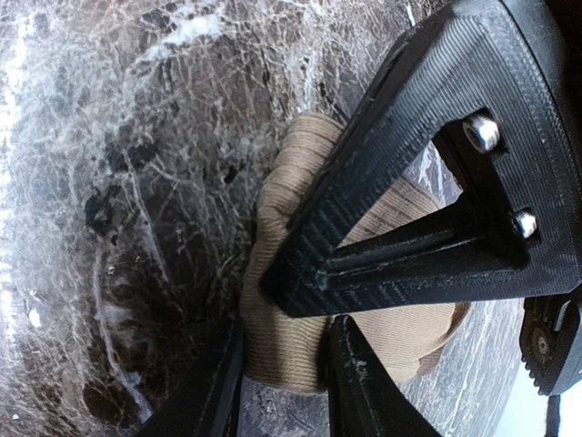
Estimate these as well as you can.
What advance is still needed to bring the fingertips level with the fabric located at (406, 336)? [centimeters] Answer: 3.1 centimeters.
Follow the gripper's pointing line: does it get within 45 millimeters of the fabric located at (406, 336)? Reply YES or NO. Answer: NO.
